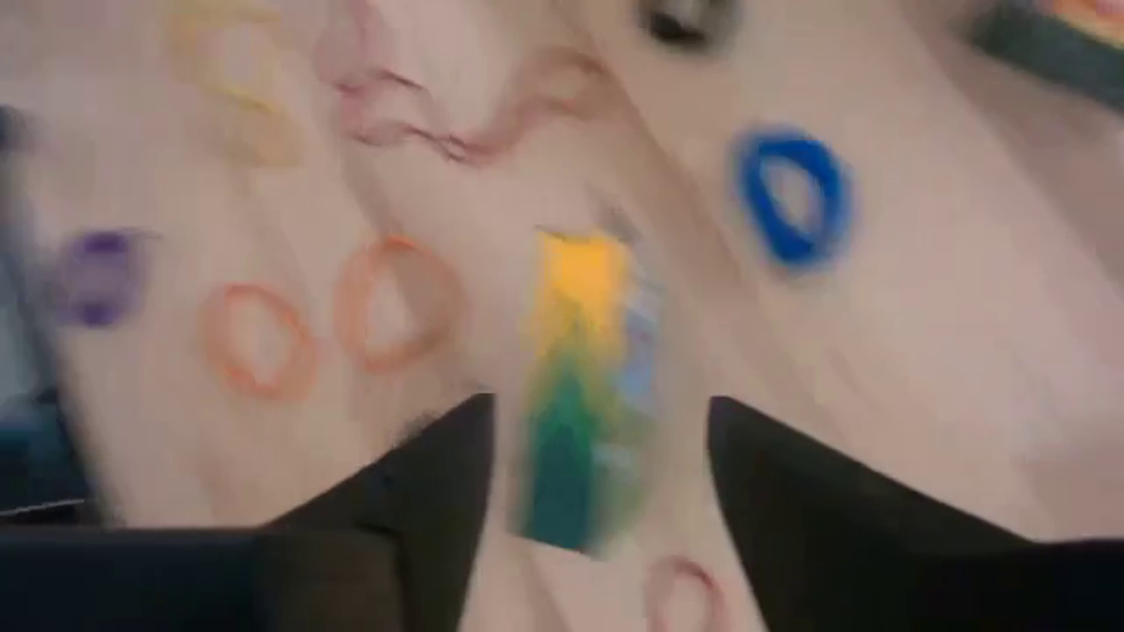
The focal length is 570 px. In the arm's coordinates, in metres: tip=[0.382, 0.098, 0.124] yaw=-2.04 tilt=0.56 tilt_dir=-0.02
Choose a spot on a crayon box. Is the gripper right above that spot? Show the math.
Crayon box: at (589, 387)
Spot straight below the gripper: (666, 410)
Error right in the image ≈ -0.015 m
Error up in the image ≈ 0.007 m
Image right, in the arm's axes = (cos(yaw), sin(yaw)) = (cos(-2.04), sin(-2.04)) = (-0.452, -0.892)
Image up, in the arm's axes = (-sin(yaw), cos(yaw)) = (0.892, -0.452)
Move = error right * image right + error up * image up = -0.015 * (-0.452, -0.892) + 0.007 * (0.892, -0.452) = (0.013, 0.010) m
New position = tip + move = (0.382, 0.098) + (0.013, 0.010) = (0.395, 0.108) m
Distance to move = sqrt(0.013^2 + 0.010^2) = 0.016 m
Lined up (within 0.02 m)? 0.016 < 0.02, so yes
